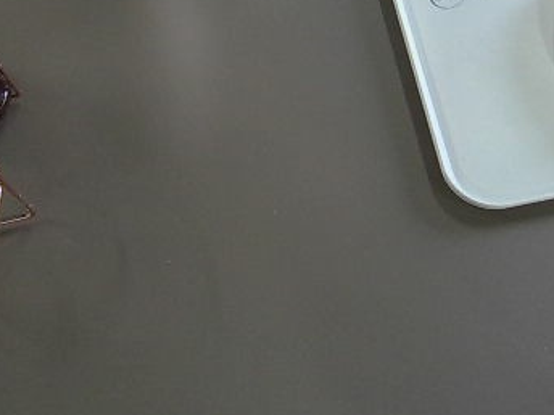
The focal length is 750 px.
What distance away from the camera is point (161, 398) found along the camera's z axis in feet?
1.466

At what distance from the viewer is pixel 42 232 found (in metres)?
0.484

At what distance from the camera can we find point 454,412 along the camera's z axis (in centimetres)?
43.5

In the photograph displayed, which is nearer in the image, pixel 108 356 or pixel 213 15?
pixel 108 356

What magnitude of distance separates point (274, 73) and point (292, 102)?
0.026 meters

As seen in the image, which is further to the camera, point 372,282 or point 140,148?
point 140,148

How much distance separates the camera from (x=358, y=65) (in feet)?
1.687

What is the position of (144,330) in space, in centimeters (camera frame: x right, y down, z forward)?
(-8.0, 7.4, 46.0)

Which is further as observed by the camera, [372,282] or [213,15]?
[213,15]

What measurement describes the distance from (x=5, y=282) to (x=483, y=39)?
35.4 centimetres

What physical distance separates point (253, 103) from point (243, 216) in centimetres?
8.1

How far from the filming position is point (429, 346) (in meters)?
0.449

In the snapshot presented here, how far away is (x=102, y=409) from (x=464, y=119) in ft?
0.957

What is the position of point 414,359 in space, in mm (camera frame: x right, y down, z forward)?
(82, 91, 447)

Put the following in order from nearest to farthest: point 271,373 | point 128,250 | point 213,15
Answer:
1. point 271,373
2. point 128,250
3. point 213,15

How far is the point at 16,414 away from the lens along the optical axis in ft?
1.470

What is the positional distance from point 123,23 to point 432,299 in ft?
0.942

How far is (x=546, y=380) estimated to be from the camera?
0.438 meters

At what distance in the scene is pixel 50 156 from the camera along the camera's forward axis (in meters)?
0.502

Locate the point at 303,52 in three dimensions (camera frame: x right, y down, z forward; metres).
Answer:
(0.019, -0.109, 0.520)

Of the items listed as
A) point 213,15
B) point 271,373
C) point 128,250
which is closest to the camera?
point 271,373

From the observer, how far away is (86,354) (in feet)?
1.500

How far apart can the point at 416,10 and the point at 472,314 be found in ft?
0.719
